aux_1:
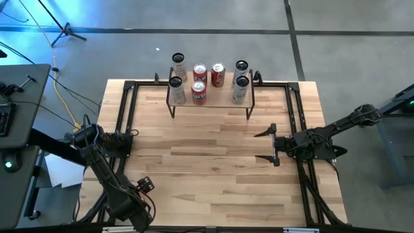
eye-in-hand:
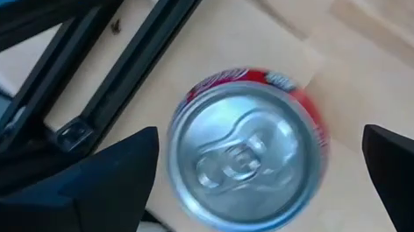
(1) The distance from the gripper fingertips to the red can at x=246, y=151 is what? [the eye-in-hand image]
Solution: About 1.2 cm.
